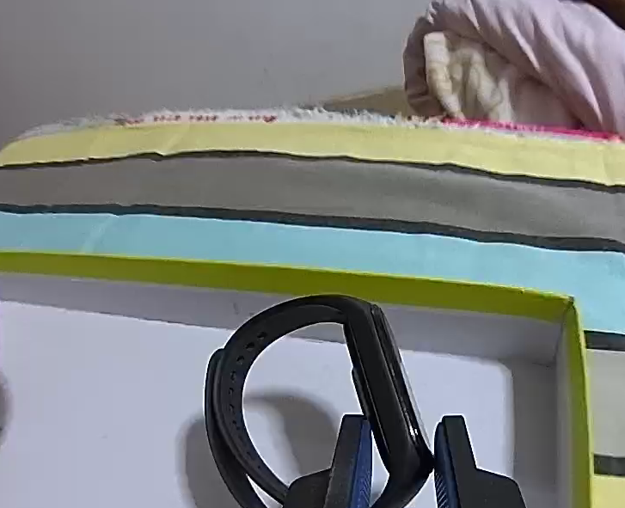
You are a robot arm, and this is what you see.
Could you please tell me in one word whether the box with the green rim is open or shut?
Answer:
Open
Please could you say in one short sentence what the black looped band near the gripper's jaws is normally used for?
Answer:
It is normally worn around the wrist, often to track activity or tell the time.
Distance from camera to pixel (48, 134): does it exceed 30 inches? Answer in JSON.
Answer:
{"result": false}
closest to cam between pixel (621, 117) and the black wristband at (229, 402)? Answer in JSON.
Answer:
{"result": "black wristband at (229, 402)"}
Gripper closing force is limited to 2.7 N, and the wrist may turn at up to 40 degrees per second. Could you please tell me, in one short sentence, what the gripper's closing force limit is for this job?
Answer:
The gripper's closing force is limited to 2.7 N.
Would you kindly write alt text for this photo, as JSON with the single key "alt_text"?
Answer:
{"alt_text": "A gripper with dark jaws at a black wristband over a white box with a lime-green rim, with striped fabric behind."}
